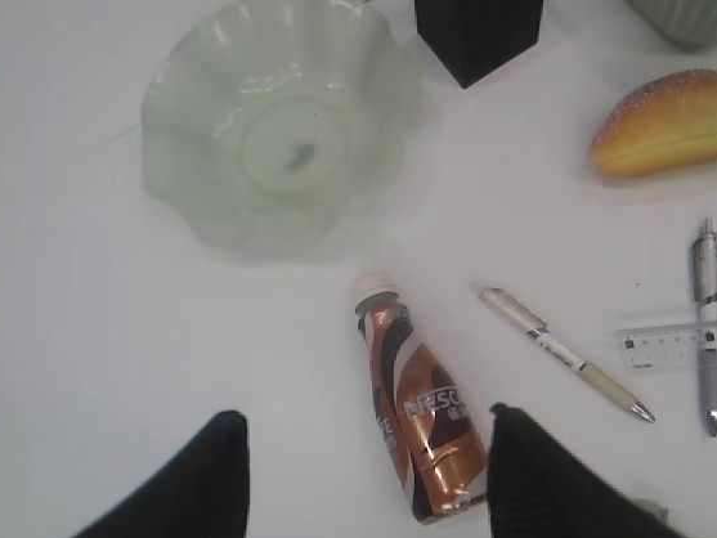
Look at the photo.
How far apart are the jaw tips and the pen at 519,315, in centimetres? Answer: Something like 34.2 centimetres.
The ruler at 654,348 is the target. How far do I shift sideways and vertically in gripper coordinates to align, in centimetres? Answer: To line the gripper up with the ruler at 654,348 in its own frame, it should move 19.6 centimetres right and 11.8 centimetres down.
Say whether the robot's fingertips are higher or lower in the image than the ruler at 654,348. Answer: The robot's fingertips are lower in the image.
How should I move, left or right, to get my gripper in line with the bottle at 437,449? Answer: The bottle at 437,449? right.
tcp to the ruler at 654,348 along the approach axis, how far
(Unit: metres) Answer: 0.286 metres.
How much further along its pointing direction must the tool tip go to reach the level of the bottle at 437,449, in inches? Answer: Approximately 8.6 inches.
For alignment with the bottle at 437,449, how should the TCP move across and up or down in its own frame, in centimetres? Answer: Move the gripper 4.4 centimetres right and 15.4 centimetres down.
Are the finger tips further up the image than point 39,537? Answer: Yes.
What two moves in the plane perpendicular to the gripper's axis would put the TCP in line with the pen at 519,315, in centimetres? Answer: Aligning the claw with the pen at 519,315 in the end effector's frame takes 10.9 centimetres right and 10.4 centimetres down.
